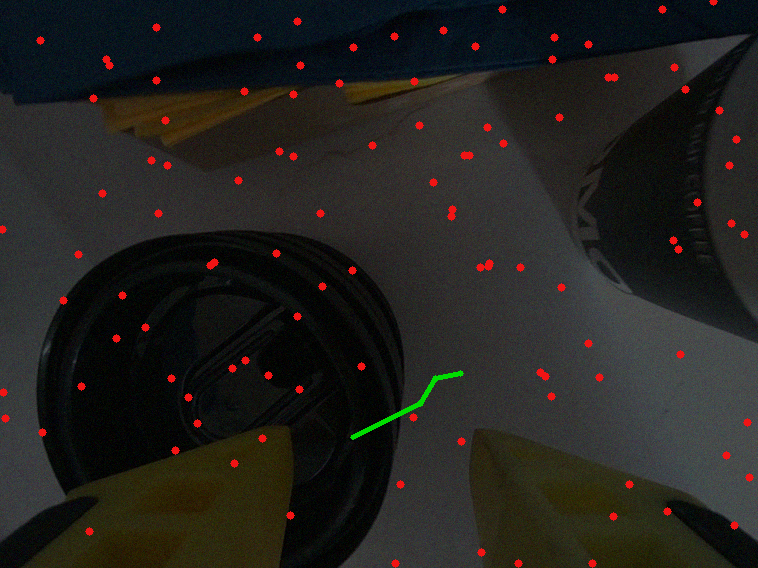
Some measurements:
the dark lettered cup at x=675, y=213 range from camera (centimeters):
10.2
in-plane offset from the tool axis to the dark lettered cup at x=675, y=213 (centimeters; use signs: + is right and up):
6.4, 4.0
